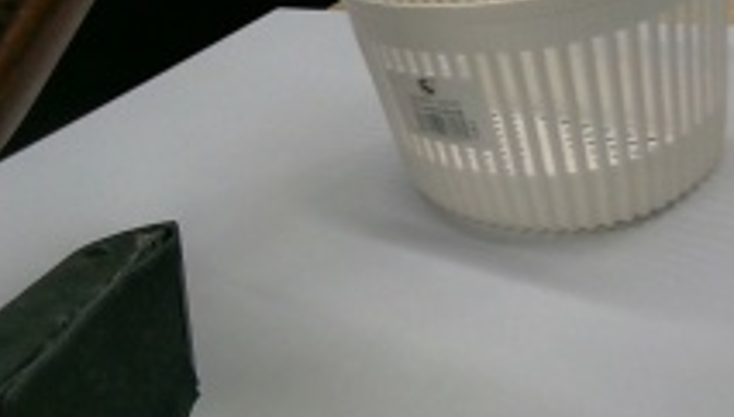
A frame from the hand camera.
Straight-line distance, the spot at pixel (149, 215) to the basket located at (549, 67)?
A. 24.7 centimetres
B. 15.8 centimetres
A
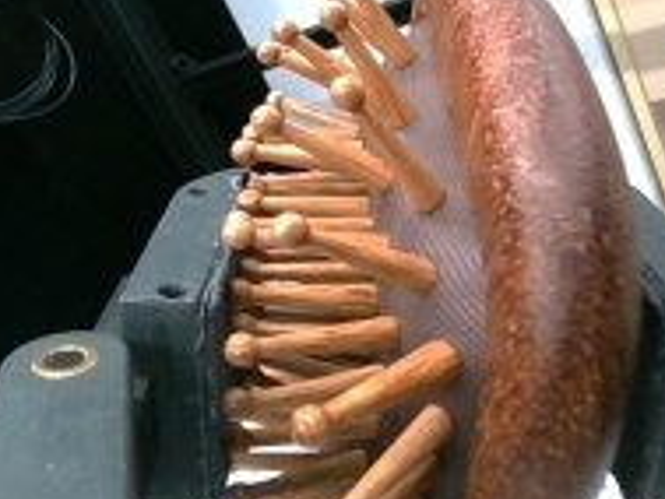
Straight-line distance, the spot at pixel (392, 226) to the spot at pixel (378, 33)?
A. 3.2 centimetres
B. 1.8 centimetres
A
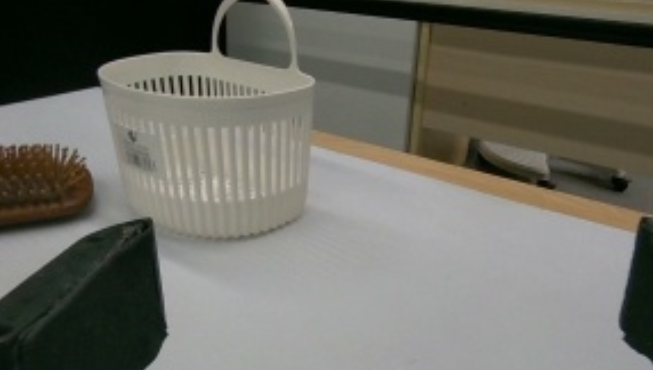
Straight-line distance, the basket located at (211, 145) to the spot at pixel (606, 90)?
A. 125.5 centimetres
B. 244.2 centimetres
A
